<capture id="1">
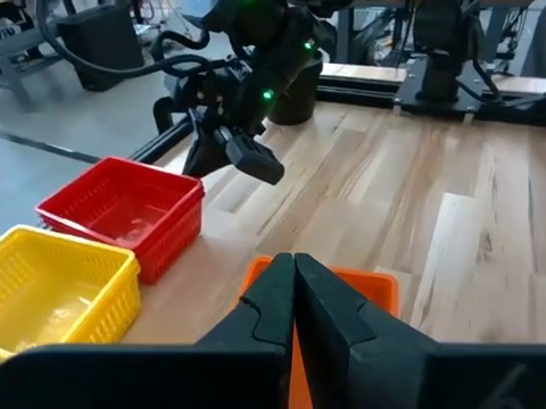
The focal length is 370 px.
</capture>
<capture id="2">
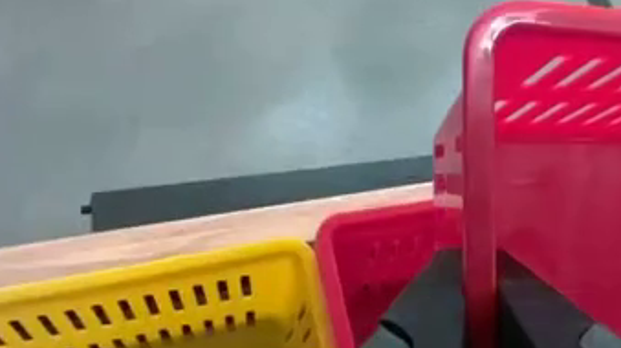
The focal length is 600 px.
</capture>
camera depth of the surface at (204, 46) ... 145.2cm
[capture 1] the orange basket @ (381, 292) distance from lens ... 28.2cm
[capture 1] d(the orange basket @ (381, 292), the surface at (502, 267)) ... 16.8cm
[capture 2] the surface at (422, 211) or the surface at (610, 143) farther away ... The surface at (422, 211)
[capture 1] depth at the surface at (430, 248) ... 39.6cm
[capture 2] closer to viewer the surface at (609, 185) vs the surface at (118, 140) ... The surface at (609, 185)
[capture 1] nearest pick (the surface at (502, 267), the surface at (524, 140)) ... The surface at (502, 267)
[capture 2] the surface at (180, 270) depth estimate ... 21.7cm
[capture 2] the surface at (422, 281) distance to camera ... 8.8cm
